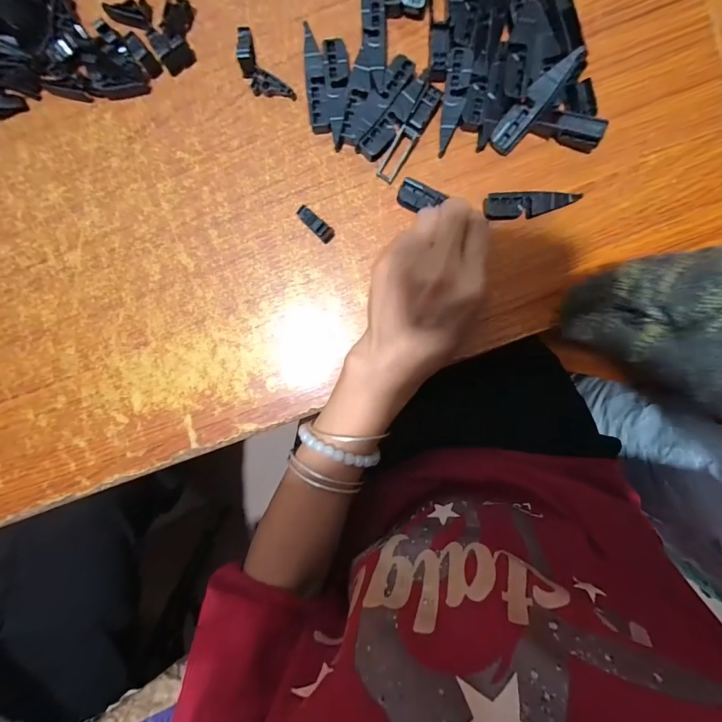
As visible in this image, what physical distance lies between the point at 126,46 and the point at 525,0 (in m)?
0.27

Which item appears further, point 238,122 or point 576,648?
point 238,122

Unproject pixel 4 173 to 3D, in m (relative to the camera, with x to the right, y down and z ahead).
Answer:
(-0.258, -0.136, 0.262)

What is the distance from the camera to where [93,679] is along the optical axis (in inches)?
16.85

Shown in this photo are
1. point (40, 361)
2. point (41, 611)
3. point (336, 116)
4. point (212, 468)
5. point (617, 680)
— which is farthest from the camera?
point (212, 468)

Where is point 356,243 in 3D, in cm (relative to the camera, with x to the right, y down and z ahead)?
(-0.3, -8.8, 27.0)

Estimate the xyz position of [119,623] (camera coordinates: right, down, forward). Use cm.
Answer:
(-30.3, 32.9, 45.4)

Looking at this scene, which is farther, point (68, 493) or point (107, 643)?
point (107, 643)

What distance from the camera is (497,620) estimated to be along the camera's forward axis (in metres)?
0.18

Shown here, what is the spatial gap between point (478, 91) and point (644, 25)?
12.3cm

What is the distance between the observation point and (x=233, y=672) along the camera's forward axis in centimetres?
20.3

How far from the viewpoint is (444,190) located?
260mm

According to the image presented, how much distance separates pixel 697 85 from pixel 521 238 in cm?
16.4

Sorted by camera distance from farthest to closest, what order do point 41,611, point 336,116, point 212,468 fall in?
point 212,468 → point 41,611 → point 336,116

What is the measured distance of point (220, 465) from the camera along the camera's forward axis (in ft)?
3.02

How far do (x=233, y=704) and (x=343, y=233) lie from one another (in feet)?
0.96

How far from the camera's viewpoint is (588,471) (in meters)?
0.32

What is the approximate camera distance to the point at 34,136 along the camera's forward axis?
0.26 m

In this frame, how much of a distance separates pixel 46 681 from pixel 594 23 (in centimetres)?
82.2

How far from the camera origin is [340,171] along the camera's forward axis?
0.870ft

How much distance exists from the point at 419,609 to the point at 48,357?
0.31 metres

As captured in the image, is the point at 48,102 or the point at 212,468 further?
the point at 212,468

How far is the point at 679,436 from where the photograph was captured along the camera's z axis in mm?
411
